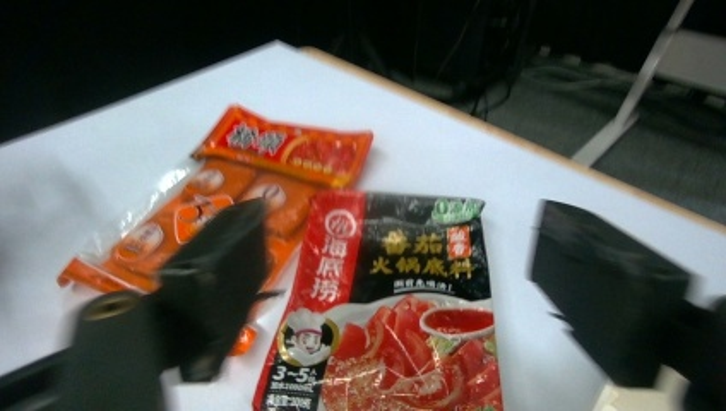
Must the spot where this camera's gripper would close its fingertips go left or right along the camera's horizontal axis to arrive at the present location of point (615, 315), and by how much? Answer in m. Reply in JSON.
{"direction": "right", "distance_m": 0.036}

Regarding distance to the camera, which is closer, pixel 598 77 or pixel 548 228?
pixel 548 228

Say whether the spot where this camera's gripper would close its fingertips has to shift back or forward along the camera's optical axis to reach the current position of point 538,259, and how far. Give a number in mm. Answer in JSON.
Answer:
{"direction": "back", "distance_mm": 22}

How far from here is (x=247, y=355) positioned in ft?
0.839

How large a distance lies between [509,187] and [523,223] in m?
0.049

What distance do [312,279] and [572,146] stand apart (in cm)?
148.7

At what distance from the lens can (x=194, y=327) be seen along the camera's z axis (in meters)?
0.066

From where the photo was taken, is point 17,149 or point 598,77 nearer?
point 17,149

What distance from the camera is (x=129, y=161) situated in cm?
40.7

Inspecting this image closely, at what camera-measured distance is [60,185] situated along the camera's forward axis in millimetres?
380

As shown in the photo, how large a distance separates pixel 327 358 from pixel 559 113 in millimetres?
1724

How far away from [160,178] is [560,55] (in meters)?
2.171

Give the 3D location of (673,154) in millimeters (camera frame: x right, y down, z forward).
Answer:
(1182, -189, 1400)

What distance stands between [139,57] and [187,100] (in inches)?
30.04

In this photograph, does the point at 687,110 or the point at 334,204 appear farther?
the point at 687,110

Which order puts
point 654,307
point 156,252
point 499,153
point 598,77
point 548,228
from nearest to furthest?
point 654,307 < point 548,228 < point 156,252 < point 499,153 < point 598,77

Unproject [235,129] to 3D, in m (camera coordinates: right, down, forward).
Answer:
(-0.146, -0.087, 0.429)

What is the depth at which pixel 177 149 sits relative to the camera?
1.383 feet

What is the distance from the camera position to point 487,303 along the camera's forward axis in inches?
9.85

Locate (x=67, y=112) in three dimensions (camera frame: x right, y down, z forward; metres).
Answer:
(-0.797, -0.251, 0.999)

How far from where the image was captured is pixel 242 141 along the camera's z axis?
418 mm

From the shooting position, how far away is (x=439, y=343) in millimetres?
228

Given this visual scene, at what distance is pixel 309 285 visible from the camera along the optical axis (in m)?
0.265

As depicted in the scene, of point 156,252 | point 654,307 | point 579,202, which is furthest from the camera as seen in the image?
point 579,202

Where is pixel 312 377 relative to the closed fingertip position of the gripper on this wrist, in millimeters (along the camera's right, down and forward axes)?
(-37, 92, 99)

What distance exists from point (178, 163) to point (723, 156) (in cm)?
184.5

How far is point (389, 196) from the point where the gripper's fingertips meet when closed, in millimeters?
210
